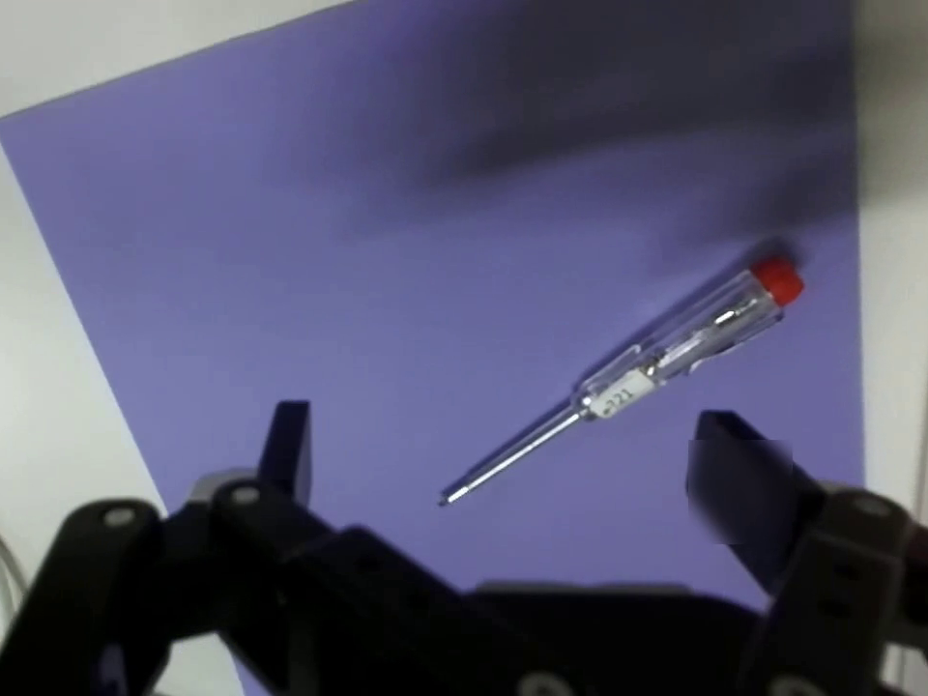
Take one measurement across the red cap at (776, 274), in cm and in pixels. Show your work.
Actual size ~ 1.4 cm
Edge pixels: (765, 259), (796, 299)
Apparent size = sqrt((796 - 765)**2 + (299 - 259)**2) = 51 px
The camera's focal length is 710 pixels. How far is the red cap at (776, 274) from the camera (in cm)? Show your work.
Distance = focal length * actual size / apparent size = 710 * 1.4 / 51 = 19.5 cm
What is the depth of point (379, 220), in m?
0.232
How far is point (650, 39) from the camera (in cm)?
19.8
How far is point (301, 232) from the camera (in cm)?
23.8
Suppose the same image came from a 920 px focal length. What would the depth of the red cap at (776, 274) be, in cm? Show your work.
Distance = focal length * actual size / apparent size = 920 * 1.4 / 51 = 25.3 cm
